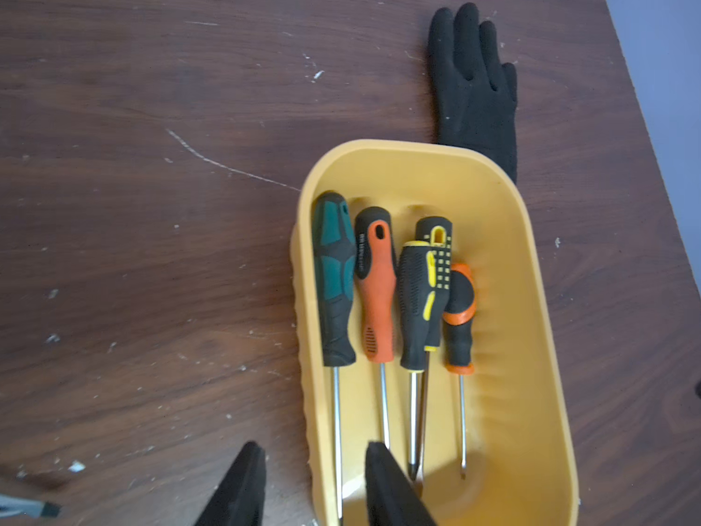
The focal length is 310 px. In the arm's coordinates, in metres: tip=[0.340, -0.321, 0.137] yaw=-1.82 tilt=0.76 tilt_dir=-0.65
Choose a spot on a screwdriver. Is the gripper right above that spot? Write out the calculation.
Screwdriver: pixel (333, 234)
Spot straight below the gripper: (249, 391)
Offset right in the image ≈ 0.045 m
Offset up in the image ≈ 0.091 m
Image right, in the arm's axes = (cos(yaw), sin(yaw)) = (cos(-1.82), sin(-1.82)) = (-0.247, -0.969)
Image up, in the arm's axes = (-sin(yaw), cos(yaw)) = (0.969, -0.247)
Move = offset right × image right + offset up × image up = 0.045 × (-0.247, -0.969) + 0.091 × (0.969, -0.247) = (0.077, -0.066) m
Target = tip + move = (0.340, -0.321) + (0.077, -0.066) = (0.417, -0.387) m
Distance to move = √(0.077² + (-0.066)²) = 0.101 m
Lined up (within 0.02 m)? 0.101 ≥ 0.02, so no
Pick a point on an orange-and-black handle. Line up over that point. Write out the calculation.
Orange-and-black handle: pixel (461, 305)
Spot straight below the gripper: (249, 391)
Offset right in the image ≈ 0.153 m
Offset up in the image ≈ 0.053 m
Image right, in the arm's axes = (cos(yaw), sin(yaw)) = (cos(-1.82), sin(-1.82)) = (-0.247, -0.969)
Image up, in the arm's axes = (-sin(yaw), cos(yaw)) = (0.969, -0.247)
Move = offset right × image right + offset up × image up = 0.153 × (-0.247, -0.969) + 0.053 × (0.969, -0.247) = (0.014, -0.161) m
Target = tip + move = (0.340, -0.321) + (0.014, -0.161) = (0.354, -0.482) m
Distance to move = √(0.014² + (-0.161)²) = 0.162 m
Lined up before moving (within 0.02 m)? 0.162 ≥ 0.02, so no
